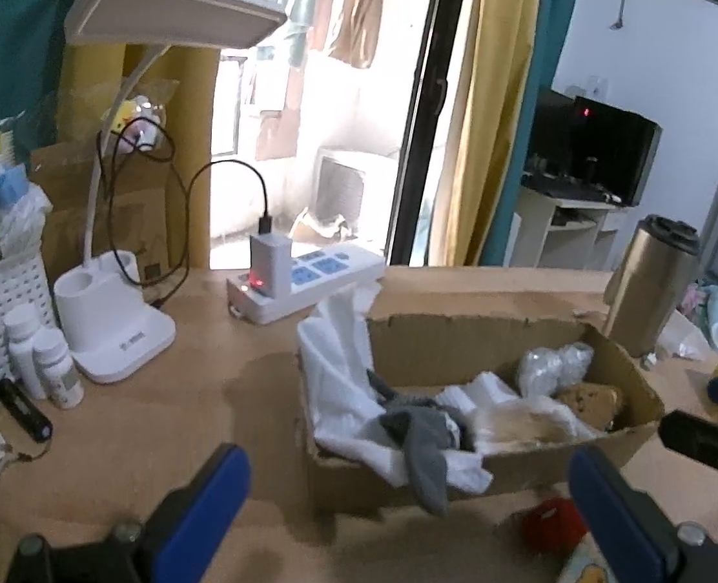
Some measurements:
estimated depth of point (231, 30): 8 inches.
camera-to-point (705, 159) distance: 54 inches.
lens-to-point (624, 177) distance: 59 inches.
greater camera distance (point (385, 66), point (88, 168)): Point (385, 66).
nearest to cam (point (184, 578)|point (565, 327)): Point (184, 578).
